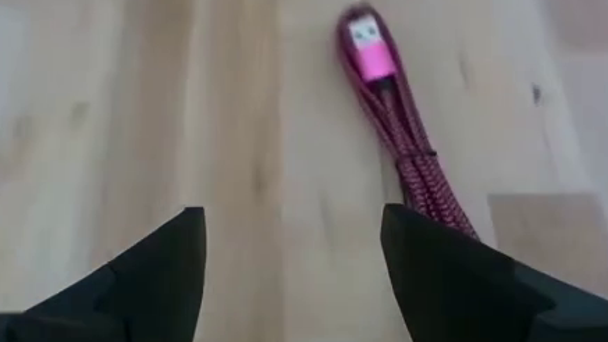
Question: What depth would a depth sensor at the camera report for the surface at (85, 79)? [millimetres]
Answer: Maybe 204mm.

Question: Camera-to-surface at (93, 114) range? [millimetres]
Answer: Maybe 198mm.

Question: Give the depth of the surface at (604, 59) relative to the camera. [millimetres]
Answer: Around 227mm.

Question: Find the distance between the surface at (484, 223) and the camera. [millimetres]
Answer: Roughly 194mm from the viewpoint.

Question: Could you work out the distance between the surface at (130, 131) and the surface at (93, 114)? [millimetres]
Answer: Roughly 20mm in a straight line.

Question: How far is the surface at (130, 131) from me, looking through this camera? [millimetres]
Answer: Depth: 196mm.

